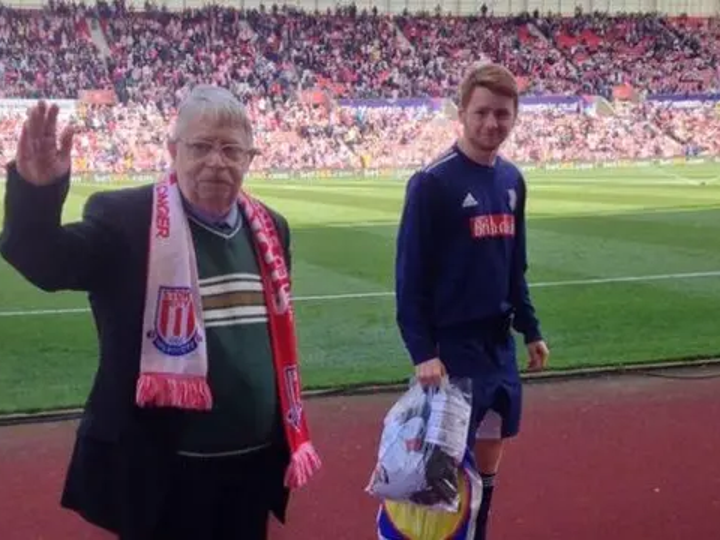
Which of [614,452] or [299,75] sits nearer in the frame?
[614,452]

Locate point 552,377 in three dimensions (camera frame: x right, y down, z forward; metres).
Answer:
(1.47, 0.82, 7.30)

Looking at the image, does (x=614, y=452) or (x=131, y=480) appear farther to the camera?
(x=614, y=452)

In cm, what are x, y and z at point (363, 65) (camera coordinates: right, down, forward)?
(17, -991, 4563)

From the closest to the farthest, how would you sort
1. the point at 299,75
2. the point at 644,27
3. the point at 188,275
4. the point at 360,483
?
1. the point at 188,275
2. the point at 360,483
3. the point at 299,75
4. the point at 644,27

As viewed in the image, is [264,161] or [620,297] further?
[264,161]

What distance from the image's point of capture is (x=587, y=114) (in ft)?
142

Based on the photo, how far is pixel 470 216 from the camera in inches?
137

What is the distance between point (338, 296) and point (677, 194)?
15311 mm

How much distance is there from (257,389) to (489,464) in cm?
161

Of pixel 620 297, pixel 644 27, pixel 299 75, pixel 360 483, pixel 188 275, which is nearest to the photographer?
pixel 188 275

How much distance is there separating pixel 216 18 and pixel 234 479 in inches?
1848

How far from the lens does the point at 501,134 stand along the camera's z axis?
3.46 metres

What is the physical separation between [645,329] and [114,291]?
7.51m

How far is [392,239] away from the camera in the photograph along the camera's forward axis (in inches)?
609

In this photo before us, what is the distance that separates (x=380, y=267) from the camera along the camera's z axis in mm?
12638

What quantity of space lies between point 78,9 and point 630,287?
39565 mm

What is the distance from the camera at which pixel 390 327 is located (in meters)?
9.18

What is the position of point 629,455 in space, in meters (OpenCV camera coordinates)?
(1.55, 1.07, 5.52)

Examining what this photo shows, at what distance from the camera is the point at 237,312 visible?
2.40 m

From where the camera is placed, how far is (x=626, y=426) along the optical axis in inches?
239

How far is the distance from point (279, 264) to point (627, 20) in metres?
55.6

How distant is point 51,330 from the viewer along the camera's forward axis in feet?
29.0
